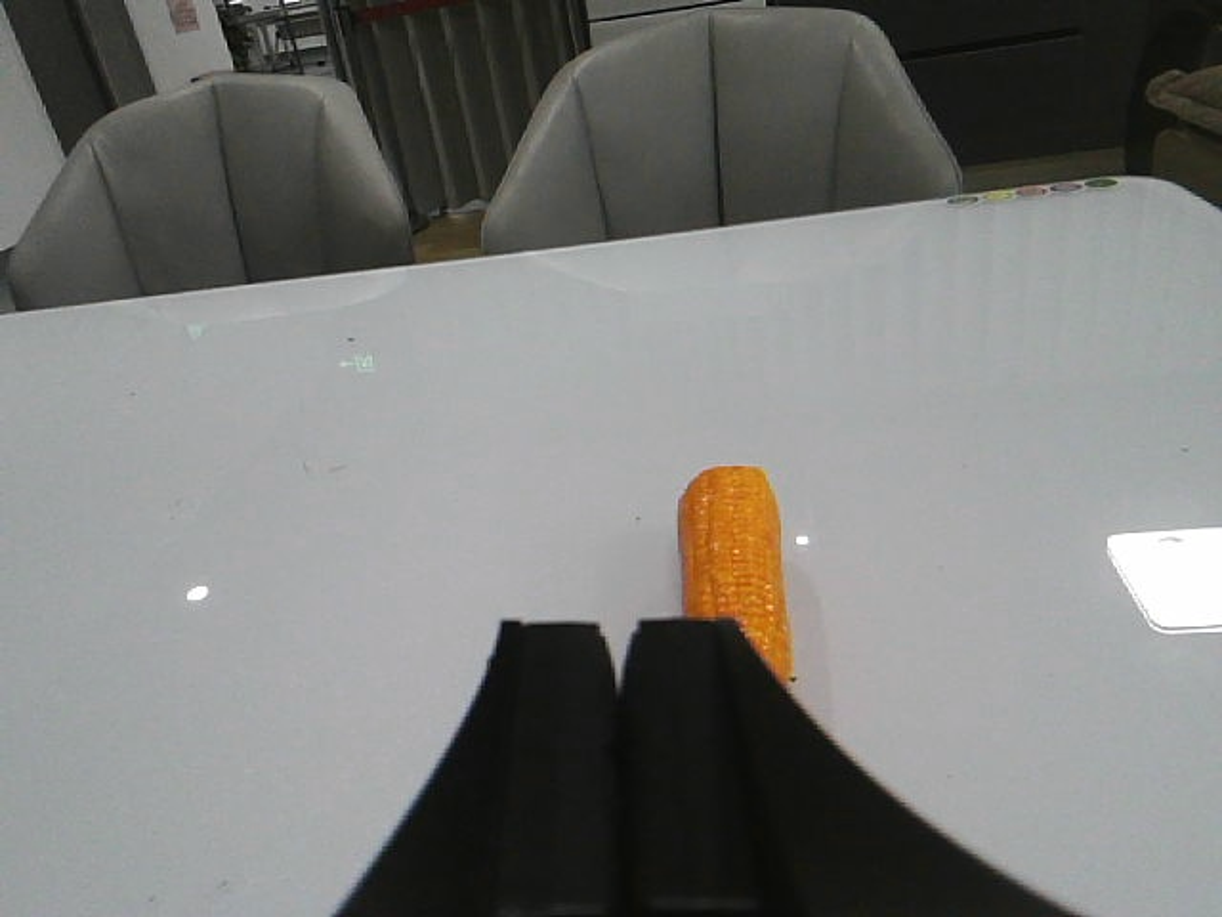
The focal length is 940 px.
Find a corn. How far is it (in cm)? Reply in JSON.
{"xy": [728, 507], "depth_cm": 38.3}
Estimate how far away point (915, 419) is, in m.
0.506
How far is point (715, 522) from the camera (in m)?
0.376
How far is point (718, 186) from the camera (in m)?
1.019
